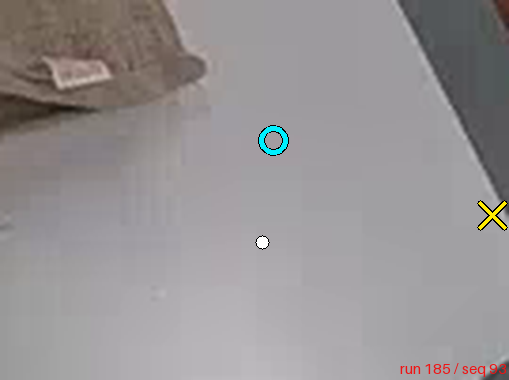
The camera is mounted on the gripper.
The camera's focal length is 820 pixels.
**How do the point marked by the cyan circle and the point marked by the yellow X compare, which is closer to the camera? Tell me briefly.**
Should be the point marked by the cyan circle.

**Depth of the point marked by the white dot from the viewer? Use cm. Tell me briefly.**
35.5 centimetres from the camera.

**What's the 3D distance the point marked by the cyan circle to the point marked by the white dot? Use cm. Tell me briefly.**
~5.0 centimetres

